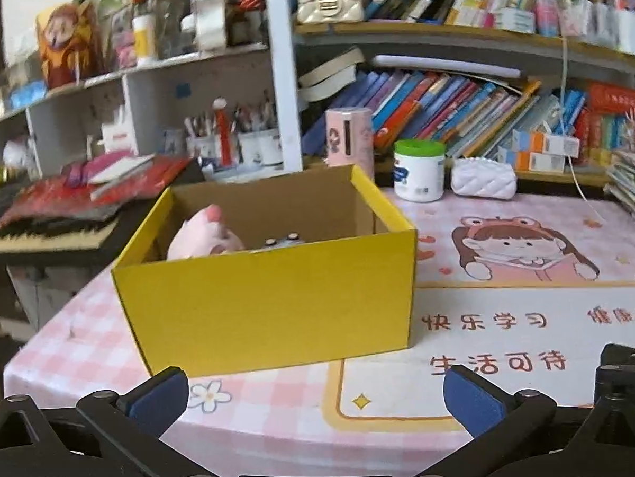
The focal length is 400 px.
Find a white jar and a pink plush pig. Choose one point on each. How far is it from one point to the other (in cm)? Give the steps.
White jar: pixel (420, 160), depth ≈ 65.5 cm
Pink plush pig: pixel (202, 237), depth ≈ 32.9 cm
Offset in the image plane ≈ 32.3 cm
Depth offset = 65.5 - 32.9 = 32.6 cm
Straight-line distance = sqrt(offset in the image plane^2 + depth offset^2) = sqrt(32.3^2 + 32.6^2) = 45.9 cm
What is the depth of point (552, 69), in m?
0.73
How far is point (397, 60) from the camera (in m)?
0.70
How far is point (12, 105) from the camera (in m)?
0.90
